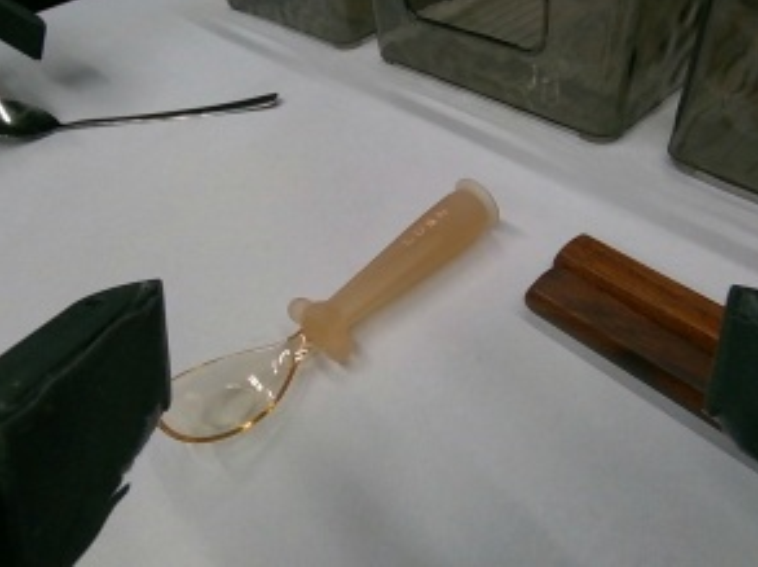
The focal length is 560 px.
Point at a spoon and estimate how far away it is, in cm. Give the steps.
Position in the image: (226, 392)
Edges: (167, 433), (496, 208)
Size in the image = sqrt((496 - 167)^2 + (433 - 208)^2) = 399 px
Physical size: about 12.9 cm
Depth = focal length * physical size / size in the image = 560 * 12.9 / 399 = 18.1 cm
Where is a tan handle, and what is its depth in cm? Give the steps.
Position in the image: (461, 216)
Edges: (309, 337), (492, 205)
Size in the image = sqrt((492 - 309)^2 + (337 - 205)^2) = 226 px
Physical size: about 7.7 cm
Depth = focal length * physical size / size in the image = 560 * 7.7 / 226 = 19.1 cm
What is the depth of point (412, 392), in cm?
16.3
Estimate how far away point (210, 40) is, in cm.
37.9
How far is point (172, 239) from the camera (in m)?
0.23
